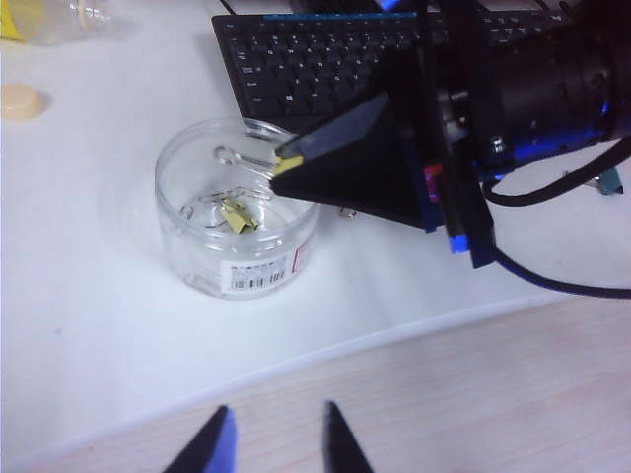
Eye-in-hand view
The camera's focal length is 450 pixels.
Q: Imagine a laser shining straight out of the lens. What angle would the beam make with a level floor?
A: 52 deg
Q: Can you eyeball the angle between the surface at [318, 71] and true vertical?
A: 84 deg
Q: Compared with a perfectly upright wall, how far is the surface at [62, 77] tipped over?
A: 90 deg
